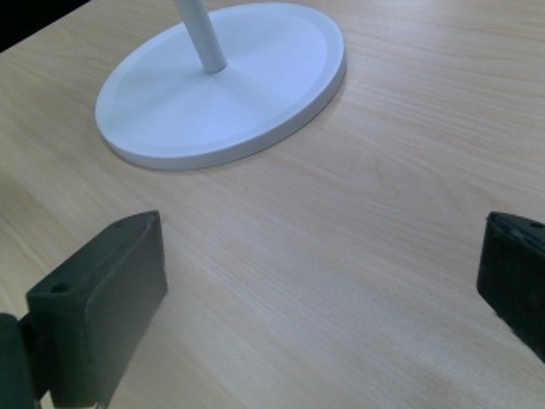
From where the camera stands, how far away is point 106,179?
265mm

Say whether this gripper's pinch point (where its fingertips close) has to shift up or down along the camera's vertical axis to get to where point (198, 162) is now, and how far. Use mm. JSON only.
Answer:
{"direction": "up", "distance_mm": 34}

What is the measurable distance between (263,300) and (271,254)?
0.025 m

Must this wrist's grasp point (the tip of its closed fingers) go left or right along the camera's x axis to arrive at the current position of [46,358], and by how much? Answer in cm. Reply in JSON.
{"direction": "left", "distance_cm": 5.2}

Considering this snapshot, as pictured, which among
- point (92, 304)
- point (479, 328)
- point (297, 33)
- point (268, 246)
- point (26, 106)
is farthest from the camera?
point (26, 106)

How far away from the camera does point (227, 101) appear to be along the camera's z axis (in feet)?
0.889

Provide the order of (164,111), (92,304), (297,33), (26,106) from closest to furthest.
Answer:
(92,304) → (164,111) → (297,33) → (26,106)

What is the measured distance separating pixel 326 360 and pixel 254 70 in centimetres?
21.8

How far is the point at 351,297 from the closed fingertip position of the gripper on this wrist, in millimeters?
72

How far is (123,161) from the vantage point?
0.274 m

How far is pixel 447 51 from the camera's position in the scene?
264 mm

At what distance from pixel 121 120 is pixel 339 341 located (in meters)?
0.231

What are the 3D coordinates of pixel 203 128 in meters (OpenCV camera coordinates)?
(-0.047, -0.052, 0.258)

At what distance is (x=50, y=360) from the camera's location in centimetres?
6.5

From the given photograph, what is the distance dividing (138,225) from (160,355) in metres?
0.110

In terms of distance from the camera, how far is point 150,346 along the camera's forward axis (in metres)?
0.179

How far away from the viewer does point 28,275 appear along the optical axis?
22.8 cm

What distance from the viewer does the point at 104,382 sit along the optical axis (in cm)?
6.9

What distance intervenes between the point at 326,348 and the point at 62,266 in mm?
119

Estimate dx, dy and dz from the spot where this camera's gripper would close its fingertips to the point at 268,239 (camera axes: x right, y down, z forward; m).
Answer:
(-0.015, 0.012, 0.089)

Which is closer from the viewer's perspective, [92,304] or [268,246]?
[92,304]

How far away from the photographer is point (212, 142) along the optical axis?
0.245 m

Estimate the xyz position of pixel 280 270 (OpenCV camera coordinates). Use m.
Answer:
(0.004, 0.033, 0.188)

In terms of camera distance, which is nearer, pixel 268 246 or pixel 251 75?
pixel 268 246

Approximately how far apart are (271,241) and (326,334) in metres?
0.058

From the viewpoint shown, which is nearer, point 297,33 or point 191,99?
point 191,99

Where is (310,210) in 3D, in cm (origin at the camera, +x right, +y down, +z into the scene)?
(2.2, 0.3, 20.6)
